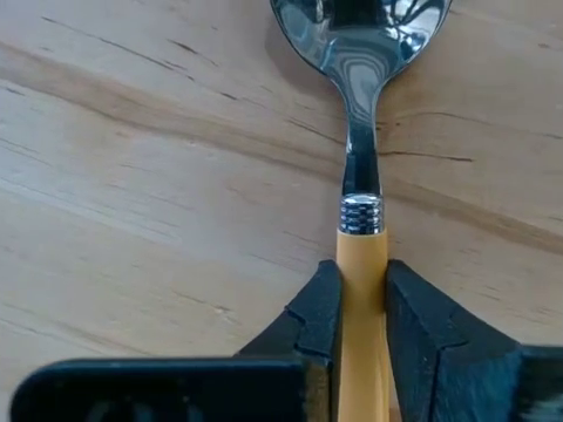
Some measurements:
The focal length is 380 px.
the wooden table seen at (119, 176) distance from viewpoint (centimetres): 12.0
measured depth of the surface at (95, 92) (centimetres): 11.3
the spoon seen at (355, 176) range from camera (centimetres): 9.5
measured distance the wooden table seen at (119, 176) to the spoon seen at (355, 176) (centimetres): 7.2
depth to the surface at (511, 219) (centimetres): 9.6
